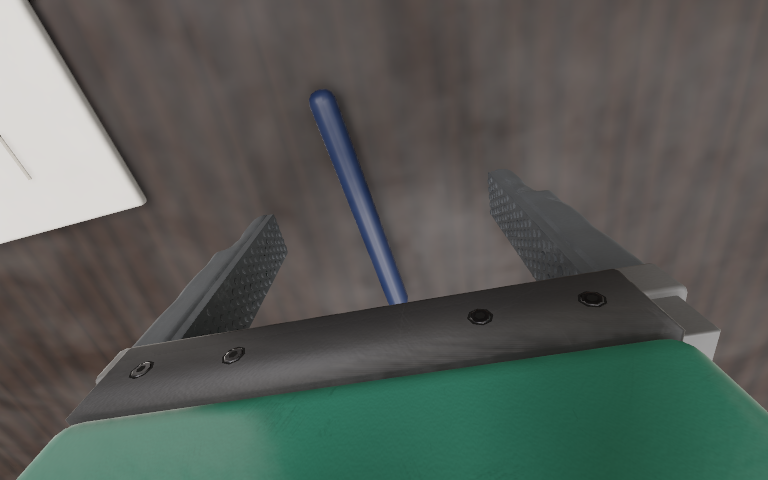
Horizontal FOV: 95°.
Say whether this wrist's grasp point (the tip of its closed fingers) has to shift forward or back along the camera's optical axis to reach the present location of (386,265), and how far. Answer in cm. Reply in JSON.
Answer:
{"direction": "forward", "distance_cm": 2.9}

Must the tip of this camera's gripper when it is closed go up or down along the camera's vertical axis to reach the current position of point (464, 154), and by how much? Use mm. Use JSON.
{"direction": "up", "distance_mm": 34}

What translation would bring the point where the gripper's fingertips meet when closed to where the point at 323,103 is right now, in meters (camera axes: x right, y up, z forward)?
(-0.029, 0.053, -0.012)

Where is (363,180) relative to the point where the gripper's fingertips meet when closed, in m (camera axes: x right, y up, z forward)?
(-0.010, 0.019, 0.008)

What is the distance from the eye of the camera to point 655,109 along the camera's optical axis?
186 millimetres

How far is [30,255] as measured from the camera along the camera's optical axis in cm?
22.7

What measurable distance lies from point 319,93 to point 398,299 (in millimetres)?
128

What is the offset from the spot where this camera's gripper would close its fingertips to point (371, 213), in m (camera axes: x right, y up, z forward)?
(-0.006, 0.002, 0.015)

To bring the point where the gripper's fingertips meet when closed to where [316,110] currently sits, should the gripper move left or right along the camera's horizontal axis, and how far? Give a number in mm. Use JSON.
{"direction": "left", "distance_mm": 33}

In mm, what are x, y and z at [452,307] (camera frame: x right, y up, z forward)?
(14, -14, 72)

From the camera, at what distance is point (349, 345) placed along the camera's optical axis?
6.8cm

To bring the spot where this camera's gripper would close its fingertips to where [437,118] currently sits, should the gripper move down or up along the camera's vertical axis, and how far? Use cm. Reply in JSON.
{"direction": "up", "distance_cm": 5.1}

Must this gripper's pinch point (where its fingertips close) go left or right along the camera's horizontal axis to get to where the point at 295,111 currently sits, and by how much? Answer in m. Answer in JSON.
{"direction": "left", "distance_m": 0.046}

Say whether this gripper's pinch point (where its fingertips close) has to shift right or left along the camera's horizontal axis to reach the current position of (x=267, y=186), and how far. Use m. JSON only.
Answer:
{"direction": "left", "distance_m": 0.067}

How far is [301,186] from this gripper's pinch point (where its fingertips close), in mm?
54

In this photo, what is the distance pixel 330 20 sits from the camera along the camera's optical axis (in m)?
0.168

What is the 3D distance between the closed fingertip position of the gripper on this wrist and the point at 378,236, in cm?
2.4

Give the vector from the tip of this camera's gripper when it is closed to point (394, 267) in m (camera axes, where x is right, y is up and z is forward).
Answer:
(0.007, -0.030, 0.032)
